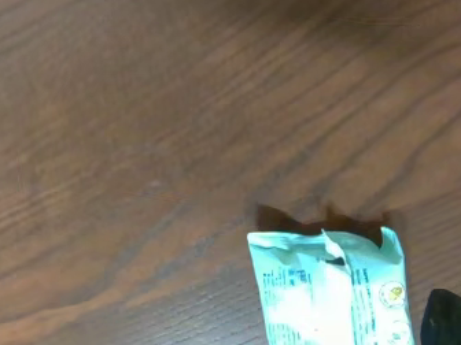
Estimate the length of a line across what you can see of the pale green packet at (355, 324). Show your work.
Real size ≈ 6.8 cm
Endpoints: (267, 337), (407, 317)
Size in pixels = √((407 − 267)² + (337 − 317)²) = 141 px
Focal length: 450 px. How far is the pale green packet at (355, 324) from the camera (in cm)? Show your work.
Distance = focal length × real size ÷ size in pixels = 450 × 6.8 ÷ 141 = 21.7 cm
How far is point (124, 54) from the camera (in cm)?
28.1
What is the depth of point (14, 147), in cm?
30.0
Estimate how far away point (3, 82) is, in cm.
30.4
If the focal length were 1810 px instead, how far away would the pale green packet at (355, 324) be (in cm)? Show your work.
Distance = focal length × real size ÷ size in pixels = 1810 × 6.8 ÷ 141 = 87.3 cm
